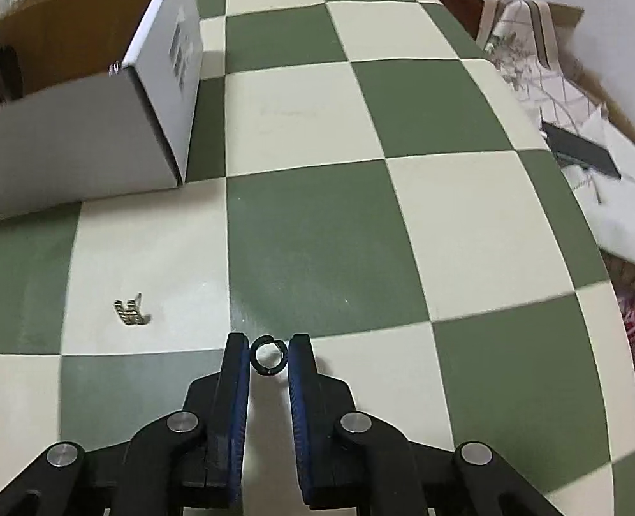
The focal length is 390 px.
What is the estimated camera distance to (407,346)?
139 mm

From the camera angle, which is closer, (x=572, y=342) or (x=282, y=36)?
(x=572, y=342)

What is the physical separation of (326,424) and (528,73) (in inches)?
28.33

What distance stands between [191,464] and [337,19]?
0.27m

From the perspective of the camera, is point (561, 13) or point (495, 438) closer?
point (495, 438)

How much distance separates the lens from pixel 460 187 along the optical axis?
17.1 cm

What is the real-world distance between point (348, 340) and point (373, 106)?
12.2cm

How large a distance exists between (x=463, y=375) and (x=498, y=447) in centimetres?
3.1

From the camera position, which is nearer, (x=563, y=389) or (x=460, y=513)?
(x=460, y=513)

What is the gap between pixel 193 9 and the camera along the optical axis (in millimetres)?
184

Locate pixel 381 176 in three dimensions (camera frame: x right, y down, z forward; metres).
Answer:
(0.029, -0.036, 0.173)

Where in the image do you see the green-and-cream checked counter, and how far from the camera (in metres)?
(398,226), 0.161 metres

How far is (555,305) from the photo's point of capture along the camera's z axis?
0.14 metres

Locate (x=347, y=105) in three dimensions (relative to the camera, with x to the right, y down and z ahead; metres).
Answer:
(0.017, -0.079, 0.194)

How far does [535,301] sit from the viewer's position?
146 millimetres

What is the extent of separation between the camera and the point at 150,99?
12.4cm

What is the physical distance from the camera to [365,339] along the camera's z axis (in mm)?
140

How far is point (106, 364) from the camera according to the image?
13.3 cm
